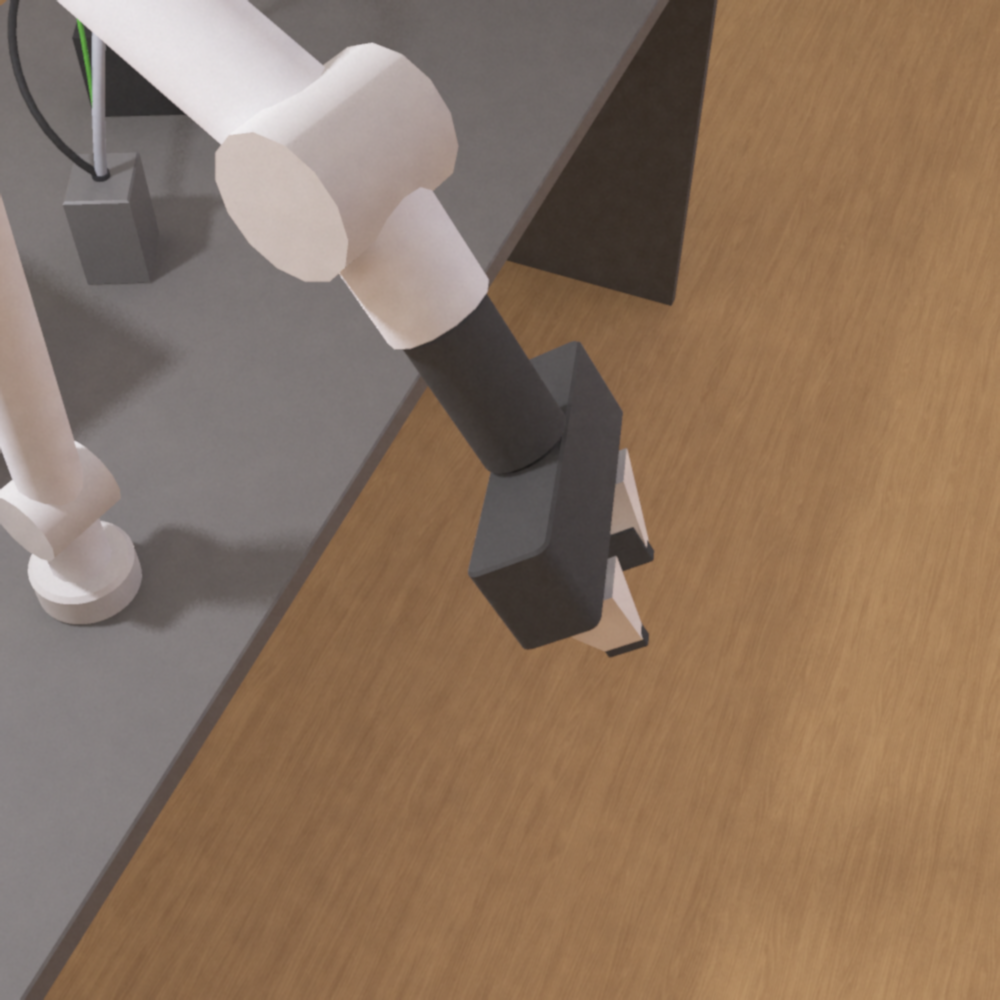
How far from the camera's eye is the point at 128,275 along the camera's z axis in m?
1.255

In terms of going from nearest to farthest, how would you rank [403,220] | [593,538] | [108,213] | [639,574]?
[403,220], [593,538], [108,213], [639,574]

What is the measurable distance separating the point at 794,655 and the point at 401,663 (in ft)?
1.812

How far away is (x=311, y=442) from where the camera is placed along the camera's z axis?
1136mm

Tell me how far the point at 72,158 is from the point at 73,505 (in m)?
0.407

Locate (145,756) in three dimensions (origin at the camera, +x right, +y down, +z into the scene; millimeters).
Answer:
(-255, 185, 944)

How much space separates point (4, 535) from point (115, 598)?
0.135 meters

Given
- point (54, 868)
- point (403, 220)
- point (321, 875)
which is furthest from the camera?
point (321, 875)

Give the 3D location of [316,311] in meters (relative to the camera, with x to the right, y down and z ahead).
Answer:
(-0.173, -0.178, 1.240)

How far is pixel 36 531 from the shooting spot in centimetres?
92.4

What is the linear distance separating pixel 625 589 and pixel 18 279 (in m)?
0.435

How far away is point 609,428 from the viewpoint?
60.0 cm

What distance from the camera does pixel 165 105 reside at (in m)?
1.426

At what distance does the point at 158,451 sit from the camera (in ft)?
3.702

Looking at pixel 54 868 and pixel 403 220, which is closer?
pixel 403 220

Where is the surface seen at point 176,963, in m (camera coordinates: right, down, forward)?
(-0.387, 0.554, 1.569)

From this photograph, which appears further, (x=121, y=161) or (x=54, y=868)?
(x=121, y=161)

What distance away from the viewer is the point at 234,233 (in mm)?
1312

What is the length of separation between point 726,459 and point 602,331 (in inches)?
13.52

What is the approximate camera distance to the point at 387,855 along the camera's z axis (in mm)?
1656

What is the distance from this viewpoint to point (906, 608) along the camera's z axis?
6.225ft

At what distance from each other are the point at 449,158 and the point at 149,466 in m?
0.691

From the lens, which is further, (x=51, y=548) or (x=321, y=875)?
(x=321, y=875)
